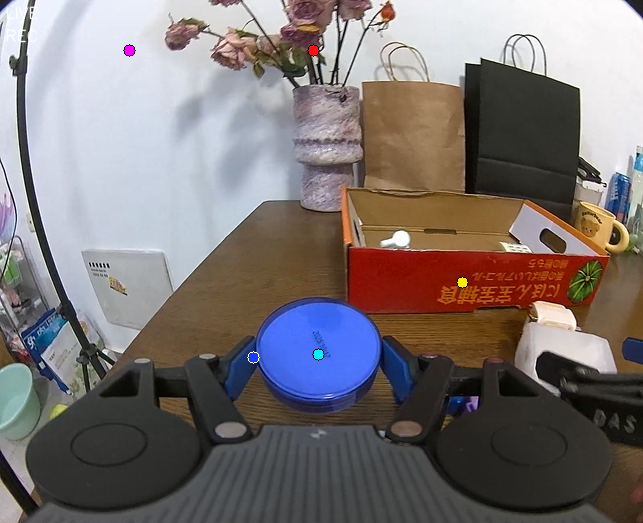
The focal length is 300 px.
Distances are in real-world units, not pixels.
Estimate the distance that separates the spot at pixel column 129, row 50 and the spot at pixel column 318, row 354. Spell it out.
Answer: Thirty-five inches.
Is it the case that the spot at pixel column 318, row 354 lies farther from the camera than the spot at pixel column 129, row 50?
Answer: No.
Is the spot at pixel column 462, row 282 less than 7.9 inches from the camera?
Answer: No.
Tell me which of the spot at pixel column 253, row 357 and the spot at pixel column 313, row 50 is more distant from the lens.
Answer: The spot at pixel column 313, row 50.
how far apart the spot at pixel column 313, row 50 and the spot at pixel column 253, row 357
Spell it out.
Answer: Eighteen inches.
